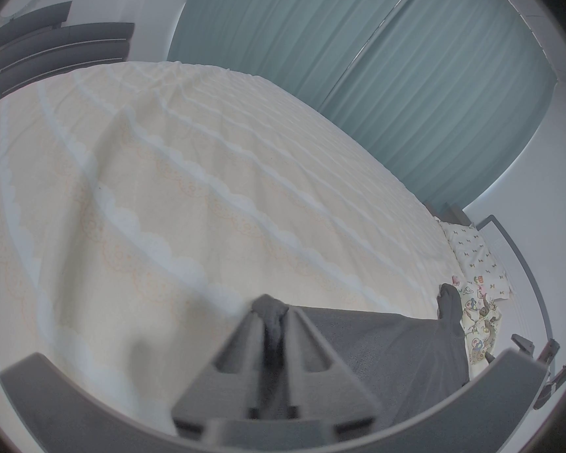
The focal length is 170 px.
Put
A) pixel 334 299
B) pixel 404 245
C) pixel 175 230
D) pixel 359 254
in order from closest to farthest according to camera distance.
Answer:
1. pixel 175 230
2. pixel 334 299
3. pixel 359 254
4. pixel 404 245

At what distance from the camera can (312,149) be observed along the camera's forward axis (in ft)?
1.189

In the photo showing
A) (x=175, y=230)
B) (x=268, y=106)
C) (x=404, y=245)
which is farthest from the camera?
(x=268, y=106)

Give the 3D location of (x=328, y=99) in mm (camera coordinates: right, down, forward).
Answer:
(367, -980, 1106)

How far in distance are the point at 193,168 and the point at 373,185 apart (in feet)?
1.636

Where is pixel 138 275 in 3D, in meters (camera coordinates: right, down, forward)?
(-0.084, 0.030, 0.078)

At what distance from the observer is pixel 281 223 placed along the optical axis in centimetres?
17.0

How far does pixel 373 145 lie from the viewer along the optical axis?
4.094 ft

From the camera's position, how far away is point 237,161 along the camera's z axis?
0.190m

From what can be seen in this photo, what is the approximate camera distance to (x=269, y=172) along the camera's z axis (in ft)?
0.696

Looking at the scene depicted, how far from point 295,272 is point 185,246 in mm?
90

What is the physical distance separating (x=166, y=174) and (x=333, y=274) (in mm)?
184

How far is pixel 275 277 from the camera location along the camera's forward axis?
0.426ft

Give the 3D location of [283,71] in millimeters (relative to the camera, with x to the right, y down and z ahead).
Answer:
(24, -1232, 1052)

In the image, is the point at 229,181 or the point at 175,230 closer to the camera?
the point at 175,230

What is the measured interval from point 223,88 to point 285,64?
114.2cm

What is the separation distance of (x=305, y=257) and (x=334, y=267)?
1.53 inches

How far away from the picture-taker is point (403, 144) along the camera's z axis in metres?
1.165

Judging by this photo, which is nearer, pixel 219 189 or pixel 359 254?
pixel 219 189

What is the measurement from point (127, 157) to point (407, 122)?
1652mm

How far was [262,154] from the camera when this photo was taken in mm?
232

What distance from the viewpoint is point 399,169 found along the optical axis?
51.66 inches

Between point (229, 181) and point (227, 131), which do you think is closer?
point (229, 181)
